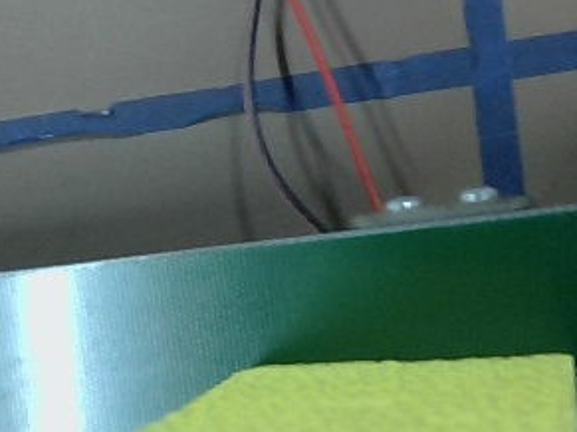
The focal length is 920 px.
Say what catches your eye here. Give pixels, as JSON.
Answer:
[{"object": "red-and-black cable", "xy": [298, 8]}]

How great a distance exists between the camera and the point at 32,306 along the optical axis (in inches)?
7.46

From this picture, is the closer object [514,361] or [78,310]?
[514,361]

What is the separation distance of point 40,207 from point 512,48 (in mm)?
139

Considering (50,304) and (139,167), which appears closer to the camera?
(50,304)

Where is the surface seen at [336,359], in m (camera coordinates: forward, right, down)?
(0.173, 0.009, 0.027)

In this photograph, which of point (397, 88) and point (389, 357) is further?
point (397, 88)

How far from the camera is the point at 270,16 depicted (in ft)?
0.817

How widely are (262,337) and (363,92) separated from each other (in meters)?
0.089

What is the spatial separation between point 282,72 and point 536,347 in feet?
0.375

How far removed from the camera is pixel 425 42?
0.237 m

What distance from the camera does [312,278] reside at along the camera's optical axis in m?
0.174

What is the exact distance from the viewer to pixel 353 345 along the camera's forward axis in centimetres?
17.2

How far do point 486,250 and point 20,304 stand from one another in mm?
95

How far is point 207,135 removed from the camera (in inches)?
9.97

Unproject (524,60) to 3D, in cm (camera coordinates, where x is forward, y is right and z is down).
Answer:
(23.0, 6.0, -3.9)

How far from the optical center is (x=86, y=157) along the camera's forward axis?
26.3 cm

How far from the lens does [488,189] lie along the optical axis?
232mm
